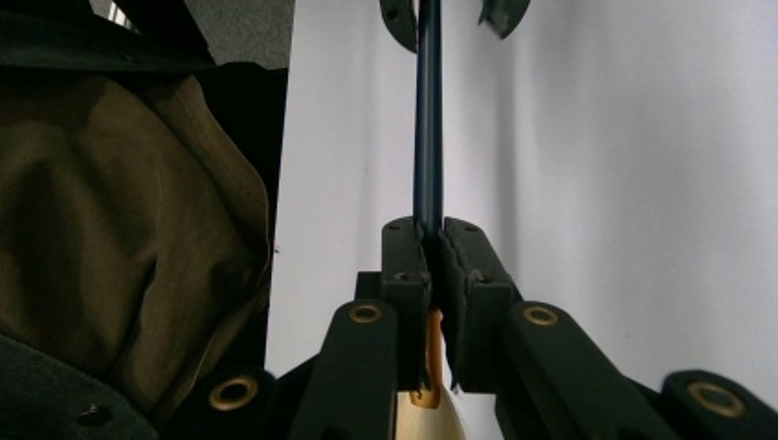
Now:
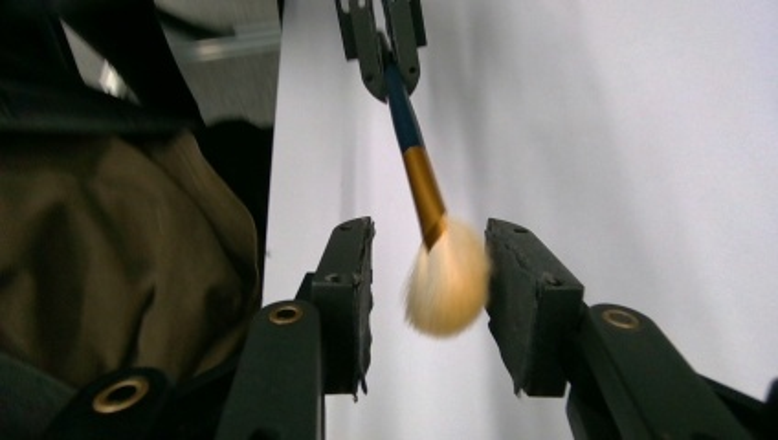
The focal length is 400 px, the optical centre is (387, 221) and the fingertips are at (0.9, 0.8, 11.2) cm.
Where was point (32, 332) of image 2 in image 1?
[19, 306]
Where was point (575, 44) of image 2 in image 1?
out of view
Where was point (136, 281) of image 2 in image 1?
[134, 252]
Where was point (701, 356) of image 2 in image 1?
out of view
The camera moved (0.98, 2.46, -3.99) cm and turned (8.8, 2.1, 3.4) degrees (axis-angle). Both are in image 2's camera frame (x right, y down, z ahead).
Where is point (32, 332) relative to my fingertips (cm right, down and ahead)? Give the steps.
In image 1: (19, 306)
Lens distortion: small
With the camera's turn undone = (19, 306) rotated by (-8.8, -2.1, -3.4) degrees = (-21, 402)
Parallax in y = 402 - 332 = 70 px
Pixels from centre = 402 - 221 = 181 px
Depth = (focal length * move down - pixels from centre * move ahead) / parallax = (400 * 2.46 - 181 * (-3.99)) / 70 = (984 - (-722.19)) / 70 = 1706.19 / 70 = 24.4 cm
Right of the camera ≈ -21.9 cm
Down from the camera ≈ 6.9 cm
From the fingertips = (right, down, depth) - fingertips = (-21.9, 6.9, 24.4) - (0.9, 0.8, 11.2) = (-22.8, 6.1, 13.2) cm
Between the fingers? no
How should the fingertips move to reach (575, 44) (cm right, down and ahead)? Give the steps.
In image 1: out of view, so can't triangulate
Depth by eye ≈ 24.9 cm
Right of the camera = (x - centre x) * depth / focal length = (575 - 387) * 24.9 / 400 = 11.7 cm
Down from the camera = (y - centre y) * depth / focal length = (44 - 221) * 24.9 / 400 = -11.0 cm
From the fingertips = (right, down, depth) - fingertips = (11.7, -11.0, 24.9) - (0.9, 0.8, 11.2) = (10.8, -11.8, 13.7) cm
Between the fingers? no
